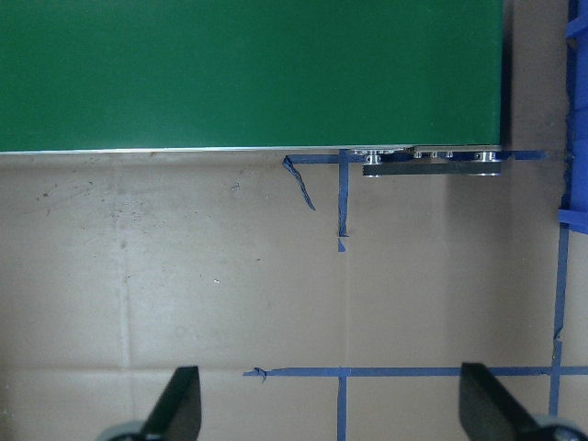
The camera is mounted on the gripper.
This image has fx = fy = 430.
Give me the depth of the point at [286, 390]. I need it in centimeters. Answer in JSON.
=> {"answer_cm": 48.6}
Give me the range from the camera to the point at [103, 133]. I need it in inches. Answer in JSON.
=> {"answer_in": 15.5}
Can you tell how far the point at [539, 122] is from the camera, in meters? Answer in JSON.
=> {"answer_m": 0.448}
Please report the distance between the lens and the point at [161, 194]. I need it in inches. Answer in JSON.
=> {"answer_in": 18.4}
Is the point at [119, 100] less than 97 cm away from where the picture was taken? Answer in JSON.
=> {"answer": true}
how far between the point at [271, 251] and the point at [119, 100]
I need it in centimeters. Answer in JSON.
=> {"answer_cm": 21.2}
